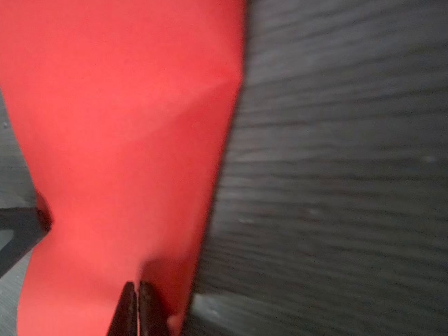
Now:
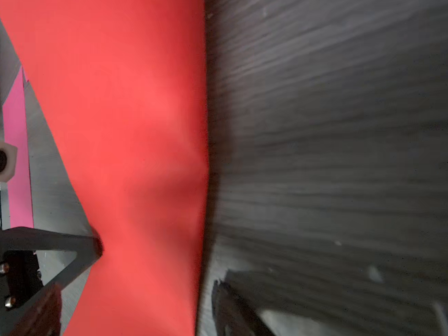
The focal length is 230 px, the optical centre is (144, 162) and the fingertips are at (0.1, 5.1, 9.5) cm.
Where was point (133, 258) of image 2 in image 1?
[102, 225]
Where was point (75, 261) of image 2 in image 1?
[12, 242]
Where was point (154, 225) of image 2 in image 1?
[138, 179]
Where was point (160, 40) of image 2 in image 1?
out of view
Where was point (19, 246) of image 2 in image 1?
out of view
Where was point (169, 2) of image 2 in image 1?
out of view
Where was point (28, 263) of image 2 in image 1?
out of view
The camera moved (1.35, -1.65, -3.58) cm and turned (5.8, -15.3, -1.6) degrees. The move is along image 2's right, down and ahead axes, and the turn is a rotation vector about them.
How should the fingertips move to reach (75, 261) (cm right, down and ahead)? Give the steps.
In image 1: (12, 242)
Lens distortion: small
With the camera's turn undone = (12, 242) rotated by (-5.8, 15.3, 1.6) degrees = (79, 256)
Disparity in y = 256 - 261 = -5 px, too small to triangulate
Depth: about 16.8 cm
Right of the camera: about -5.0 cm
Down from the camera: about 6.7 cm
Offset = (right, down, depth) - fingertips = (-5.0, 6.7, 16.8) - (0.1, 5.1, 9.5) = (-5.1, 1.6, 7.3) cm
Would the fingertips close on that exact spot? no
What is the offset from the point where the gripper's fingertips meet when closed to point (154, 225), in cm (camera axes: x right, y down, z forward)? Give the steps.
In image 1: (138, 179)
Lens distortion: small
With the camera's turn undone = (138, 179) rotated by (-5.8, 15.3, 1.6) degrees = (200, 204)
Disparity in x = 200 - 154 = 46 px
Pixels from centre = 200 - 144 = 56 px
Depth = (focal length * move right - pixels from centre * move ahead) / disparity = (230 * 1.35 - 56 * (-3.58)) / 46 = (310.5 - (-200.48)) / 46 = 510.98 / 46 = 11.1 cm
Right of the camera: about 0.5 cm
Down from the camera: about 2.8 cm
Offset = (right, down, depth) - fingertips = (0.5, 2.8, 11.1) - (0.1, 5.1, 9.5) = (0.4, -2.3, 1.6) cm
Would the fingertips close on that exact spot? no
